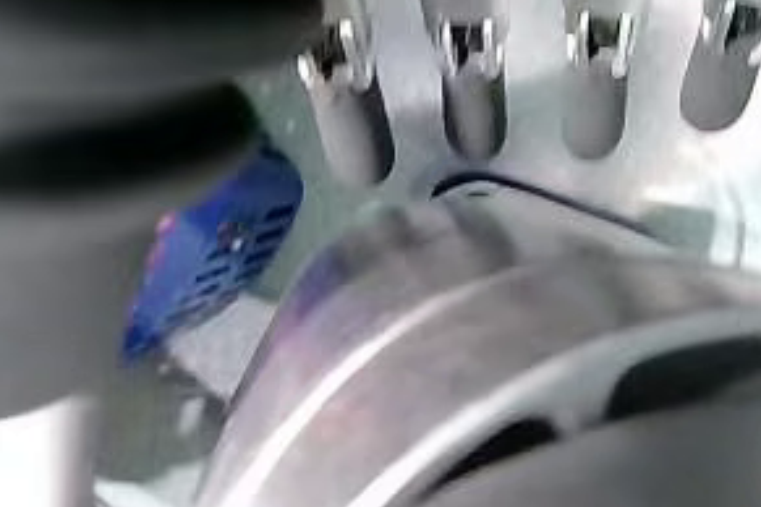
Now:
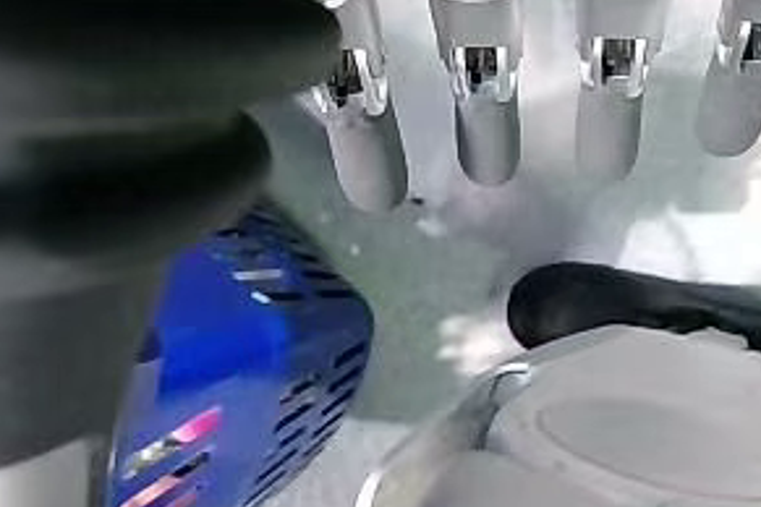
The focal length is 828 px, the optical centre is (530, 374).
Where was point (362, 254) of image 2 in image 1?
[296, 134]
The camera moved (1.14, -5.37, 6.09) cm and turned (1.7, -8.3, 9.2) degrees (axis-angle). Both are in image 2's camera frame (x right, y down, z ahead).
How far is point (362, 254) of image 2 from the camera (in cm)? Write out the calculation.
Match in image 1: (296, 134)
Lens distortion: small
Without the rotation = (296, 134) rotated by (-1.7, 8.3, -9.2) degrees = (390, 197)
Shift in y = 197 - 254 = -57 px
Pixels from centre = 197 - 374 = -177 px
Depth = (focal length * move down - pixels from centre * move ahead) / shift = (828 * (-5.37) - (-177) * 6.09) / (-57) = (-4446.36 - (-1077.93)) / (-57) = -3368.43 / (-57) = 59.1 cm
